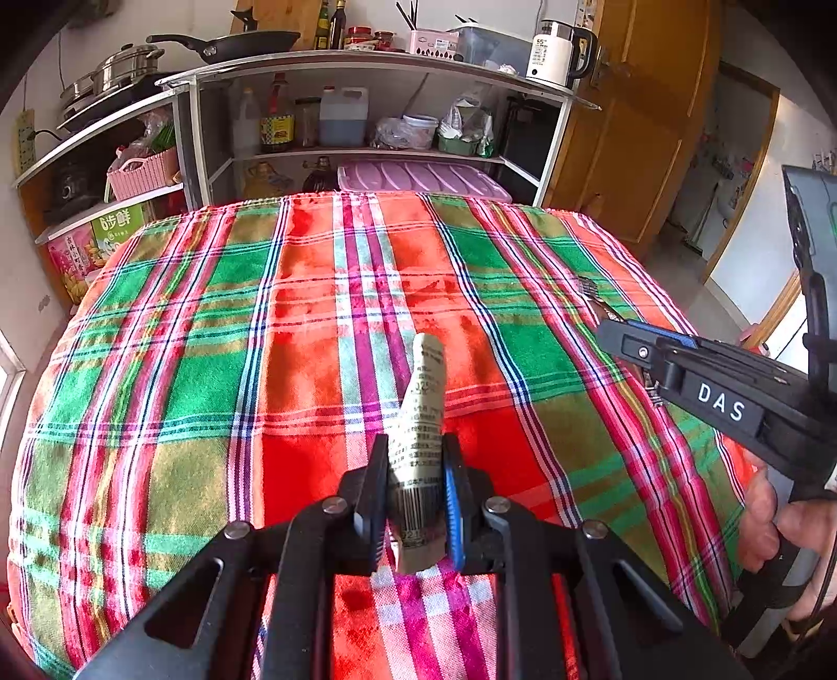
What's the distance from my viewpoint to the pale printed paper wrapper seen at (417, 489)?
It's roughly 89 millimetres from the lens.
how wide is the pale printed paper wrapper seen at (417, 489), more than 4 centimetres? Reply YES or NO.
NO
